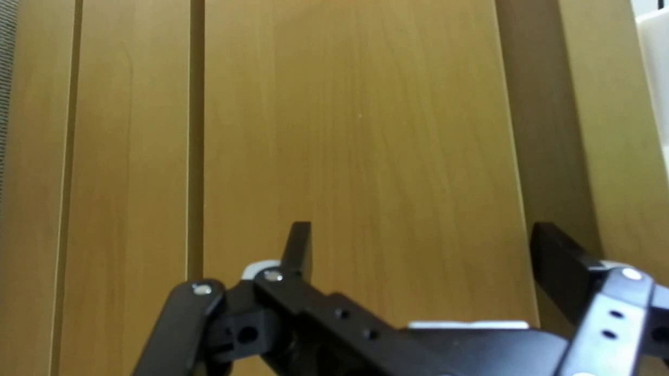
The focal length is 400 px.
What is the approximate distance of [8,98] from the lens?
611 millimetres

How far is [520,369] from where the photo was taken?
81 mm

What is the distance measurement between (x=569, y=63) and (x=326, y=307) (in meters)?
0.13

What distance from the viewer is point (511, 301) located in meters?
0.15

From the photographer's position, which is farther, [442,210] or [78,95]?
[78,95]

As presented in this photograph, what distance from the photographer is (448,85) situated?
0.591ft

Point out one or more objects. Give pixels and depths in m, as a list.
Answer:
- top drawer [360,130]: 0.206 m

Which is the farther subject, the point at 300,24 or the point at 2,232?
the point at 2,232

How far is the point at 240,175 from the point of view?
25.9 cm

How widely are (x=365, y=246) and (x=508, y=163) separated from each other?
0.250 feet

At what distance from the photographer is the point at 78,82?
434 mm

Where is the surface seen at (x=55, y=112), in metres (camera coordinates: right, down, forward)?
(-0.323, -0.087, 0.465)

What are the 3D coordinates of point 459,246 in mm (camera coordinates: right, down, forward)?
(53, 25, 168)

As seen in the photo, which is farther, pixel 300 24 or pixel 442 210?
pixel 300 24

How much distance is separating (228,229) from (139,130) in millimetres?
150

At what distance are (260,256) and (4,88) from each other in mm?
616

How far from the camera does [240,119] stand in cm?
26.5

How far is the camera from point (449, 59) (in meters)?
0.18
